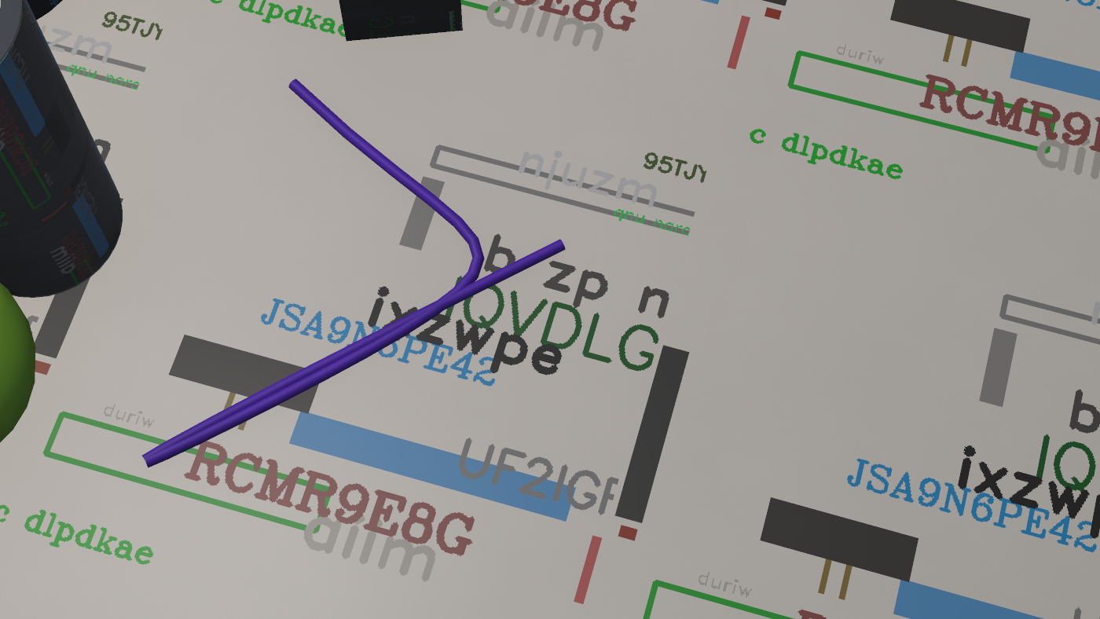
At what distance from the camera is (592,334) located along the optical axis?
0.571m

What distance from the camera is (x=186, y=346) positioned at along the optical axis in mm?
568

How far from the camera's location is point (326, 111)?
596 millimetres

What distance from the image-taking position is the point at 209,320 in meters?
0.572

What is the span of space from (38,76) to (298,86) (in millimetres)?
130

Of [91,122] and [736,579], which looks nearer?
[736,579]

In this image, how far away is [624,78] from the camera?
1.991ft

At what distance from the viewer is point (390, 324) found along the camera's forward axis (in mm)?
568

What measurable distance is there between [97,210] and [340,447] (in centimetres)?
10.4

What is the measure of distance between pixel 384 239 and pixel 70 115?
0.113 meters

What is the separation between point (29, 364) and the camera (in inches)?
20.88

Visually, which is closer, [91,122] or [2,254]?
[2,254]

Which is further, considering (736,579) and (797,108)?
(797,108)

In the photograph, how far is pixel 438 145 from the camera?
0.596 metres

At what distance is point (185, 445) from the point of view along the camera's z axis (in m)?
0.552

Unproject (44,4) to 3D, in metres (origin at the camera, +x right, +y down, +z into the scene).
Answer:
(-0.169, -0.102, 0.602)

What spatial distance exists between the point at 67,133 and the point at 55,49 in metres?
0.108

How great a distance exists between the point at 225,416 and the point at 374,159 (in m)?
0.099

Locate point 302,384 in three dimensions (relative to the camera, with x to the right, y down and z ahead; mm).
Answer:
(-77, 23, 560)

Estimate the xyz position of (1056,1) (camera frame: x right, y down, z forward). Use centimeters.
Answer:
(17.5, -10.6, 62.0)

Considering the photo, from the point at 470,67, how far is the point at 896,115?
5.69 inches
